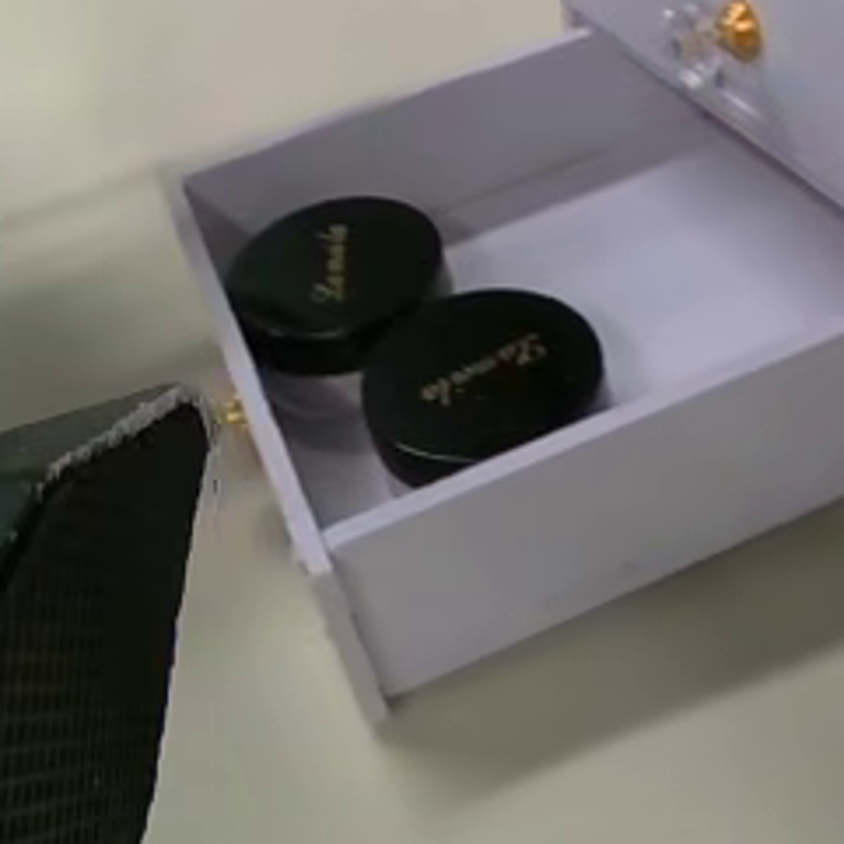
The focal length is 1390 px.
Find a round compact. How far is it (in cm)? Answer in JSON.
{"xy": [499, 365], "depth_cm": 29.4}
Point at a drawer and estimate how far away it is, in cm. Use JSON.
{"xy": [786, 362], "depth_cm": 26.5}
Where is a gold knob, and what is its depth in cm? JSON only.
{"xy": [740, 33], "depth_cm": 29.7}
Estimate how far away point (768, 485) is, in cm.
28.5
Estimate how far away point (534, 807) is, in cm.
25.8
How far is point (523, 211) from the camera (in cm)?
38.0
